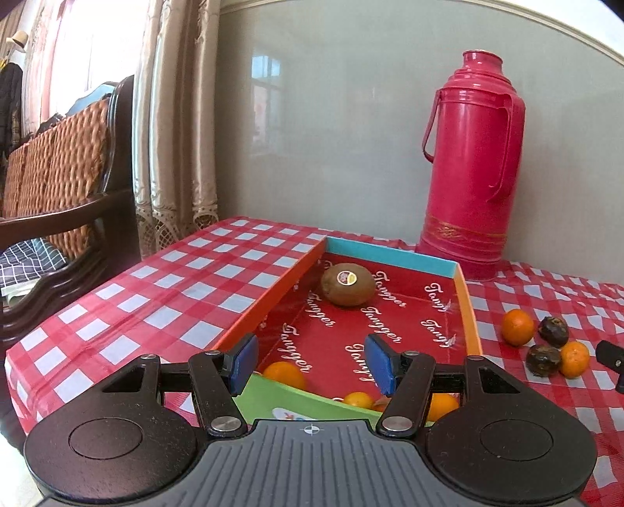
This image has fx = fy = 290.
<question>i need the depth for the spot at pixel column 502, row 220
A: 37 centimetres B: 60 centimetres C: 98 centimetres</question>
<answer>A</answer>
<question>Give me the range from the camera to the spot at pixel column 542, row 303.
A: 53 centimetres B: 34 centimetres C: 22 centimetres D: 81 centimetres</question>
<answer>B</answer>
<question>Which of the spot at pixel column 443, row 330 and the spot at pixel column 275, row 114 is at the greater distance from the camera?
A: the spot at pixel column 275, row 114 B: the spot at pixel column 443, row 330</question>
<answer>A</answer>
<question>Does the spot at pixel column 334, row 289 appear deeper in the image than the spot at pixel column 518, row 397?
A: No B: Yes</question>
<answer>B</answer>
